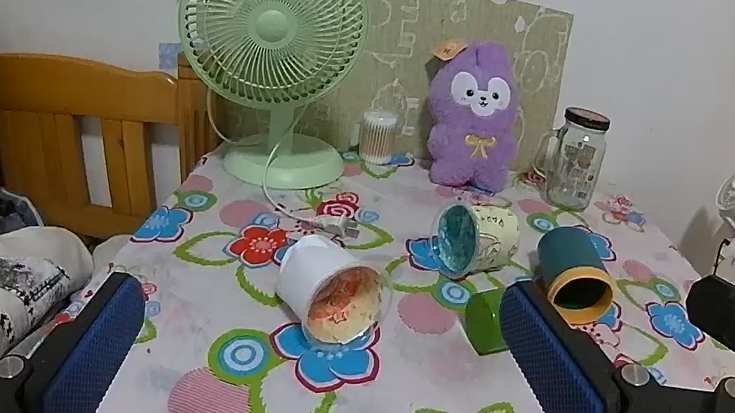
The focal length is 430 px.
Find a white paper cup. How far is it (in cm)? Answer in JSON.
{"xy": [313, 282], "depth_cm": 29.6}
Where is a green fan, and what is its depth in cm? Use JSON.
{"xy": [274, 19], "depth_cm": 43.8}
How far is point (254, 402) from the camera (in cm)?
25.2
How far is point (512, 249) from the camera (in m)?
0.395
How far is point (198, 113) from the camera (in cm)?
67.3
